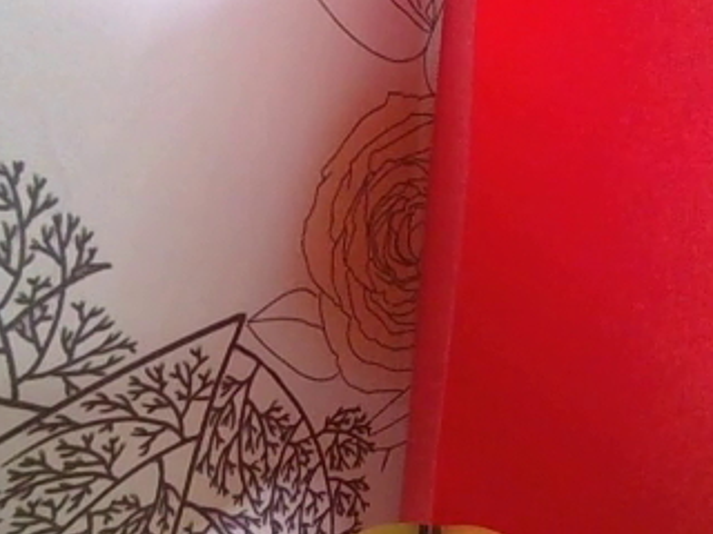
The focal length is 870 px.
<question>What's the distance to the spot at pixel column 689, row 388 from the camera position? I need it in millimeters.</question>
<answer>110 millimeters</answer>
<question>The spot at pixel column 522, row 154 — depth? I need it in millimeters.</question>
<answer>106 millimeters</answer>
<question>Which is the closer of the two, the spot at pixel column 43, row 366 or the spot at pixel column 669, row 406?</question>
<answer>The spot at pixel column 43, row 366</answer>
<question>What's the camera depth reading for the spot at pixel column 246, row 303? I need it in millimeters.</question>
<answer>102 millimeters</answer>
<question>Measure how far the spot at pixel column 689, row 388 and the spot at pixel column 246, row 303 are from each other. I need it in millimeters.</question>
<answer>57 millimeters</answer>
